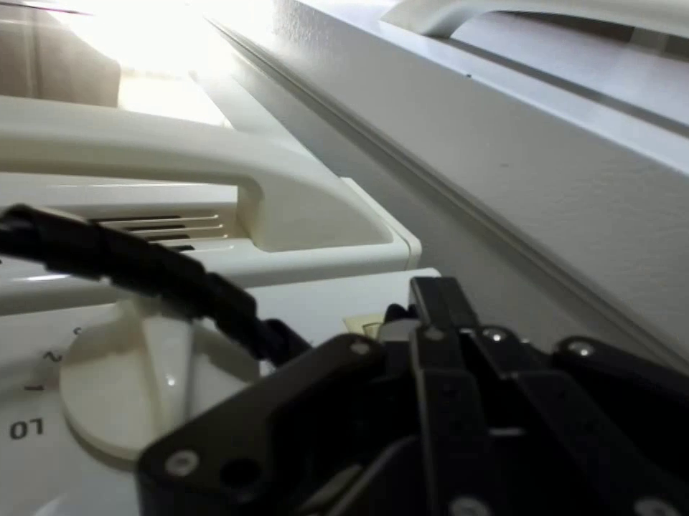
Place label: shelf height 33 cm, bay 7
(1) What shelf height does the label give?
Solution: 33 cm
(2) I want the one farther from the camera, the oven handle located at x=306, y=194 or the spot at pixel x=550, y=83.
Solution: the spot at pixel x=550, y=83
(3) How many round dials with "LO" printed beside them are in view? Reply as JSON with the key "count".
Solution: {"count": 1}
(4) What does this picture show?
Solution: A black gripper reaches toward the front of a white appliance that has a turning dial, a thick handle and vent slots, next to a pale surface with another handle.
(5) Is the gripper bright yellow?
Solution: No, the gripper is black.
